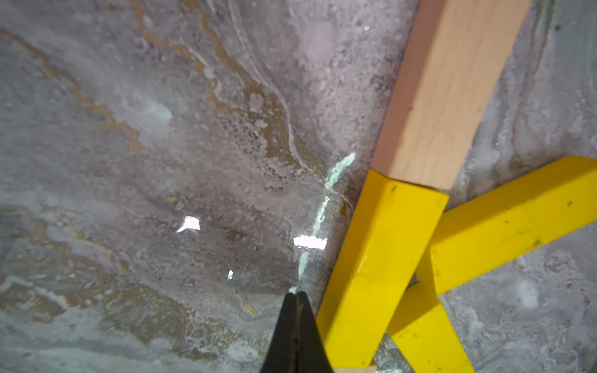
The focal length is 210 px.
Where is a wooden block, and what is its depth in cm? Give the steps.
Location: (463, 34)
Edges: (399, 69), (490, 98)
Size in pixels = √((490 - 399)² + (98 - 69)²) = 96 px
Actual size ≈ 3.2 cm
Depth = focal length × actual size / size in pixels = 210 × 3.2 / 96 = 7.0 cm
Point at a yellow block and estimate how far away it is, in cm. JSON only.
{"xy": [399, 210], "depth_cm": 7.9}
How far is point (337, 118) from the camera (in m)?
0.080
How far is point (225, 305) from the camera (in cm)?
9.8
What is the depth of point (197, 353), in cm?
10.4
